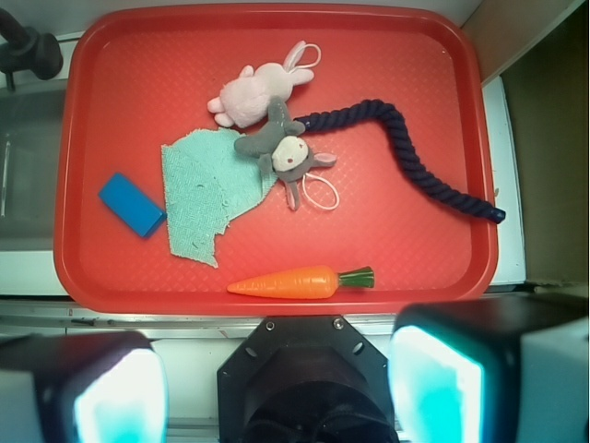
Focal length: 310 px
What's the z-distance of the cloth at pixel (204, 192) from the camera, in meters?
I'd say 0.276 m.
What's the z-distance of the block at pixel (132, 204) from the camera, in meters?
I'd say 0.266 m.
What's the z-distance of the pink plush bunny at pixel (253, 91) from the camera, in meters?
I'd say 0.253 m.
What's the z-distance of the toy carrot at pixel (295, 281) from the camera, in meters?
I'd say 0.257 m.
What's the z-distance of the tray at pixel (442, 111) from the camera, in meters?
I'd say 0.294 m.
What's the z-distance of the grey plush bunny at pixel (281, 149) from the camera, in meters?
I'd say 0.253 m.
